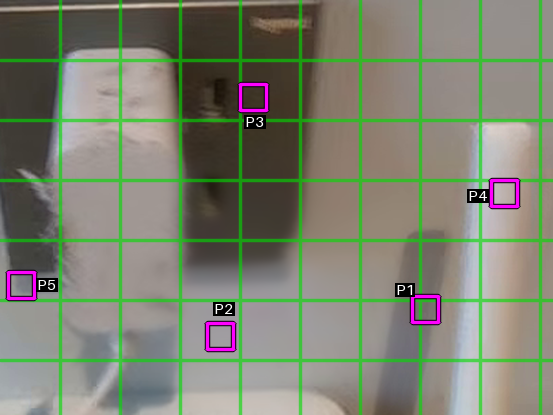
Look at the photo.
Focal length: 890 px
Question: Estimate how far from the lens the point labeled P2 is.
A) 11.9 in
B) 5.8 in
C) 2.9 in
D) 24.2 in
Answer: A) 11.9 in

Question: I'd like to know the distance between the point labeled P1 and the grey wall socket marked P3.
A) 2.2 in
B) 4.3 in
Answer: B) 4.3 in

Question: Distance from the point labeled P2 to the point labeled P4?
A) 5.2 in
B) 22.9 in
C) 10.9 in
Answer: A) 5.2 in

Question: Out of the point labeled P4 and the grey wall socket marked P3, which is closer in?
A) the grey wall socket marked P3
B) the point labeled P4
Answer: B) the point labeled P4

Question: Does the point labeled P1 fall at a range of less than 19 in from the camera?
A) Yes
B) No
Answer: A) Yes

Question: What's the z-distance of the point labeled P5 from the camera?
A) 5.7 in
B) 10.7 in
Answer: B) 10.7 in

